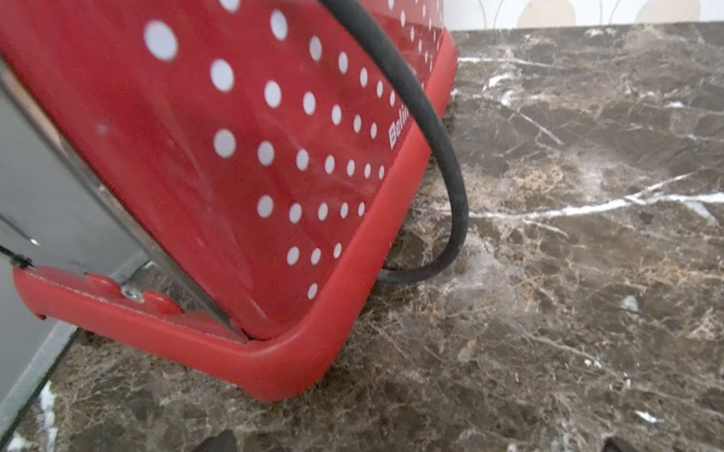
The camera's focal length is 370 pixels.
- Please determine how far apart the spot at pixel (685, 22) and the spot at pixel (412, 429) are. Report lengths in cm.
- 38.7 centimetres
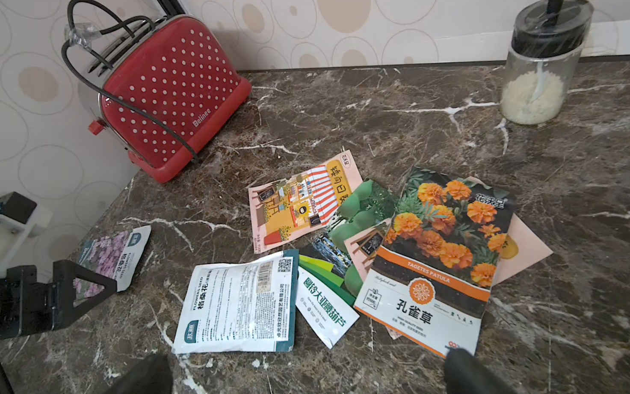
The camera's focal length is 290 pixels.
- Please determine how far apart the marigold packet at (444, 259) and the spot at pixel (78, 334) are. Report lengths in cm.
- 53.8 centimetres
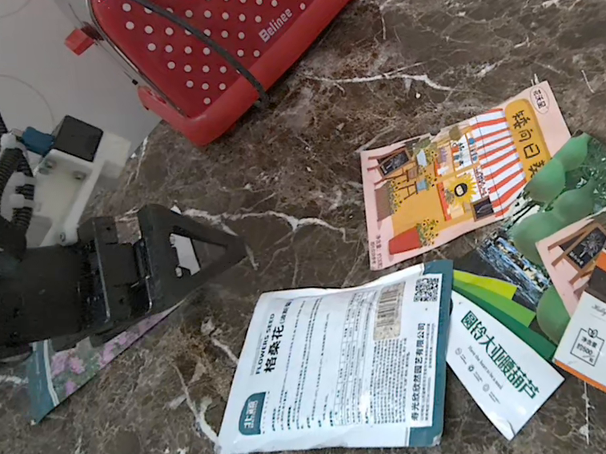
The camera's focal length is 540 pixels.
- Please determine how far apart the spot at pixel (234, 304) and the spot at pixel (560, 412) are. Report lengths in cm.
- 28.4 centimetres
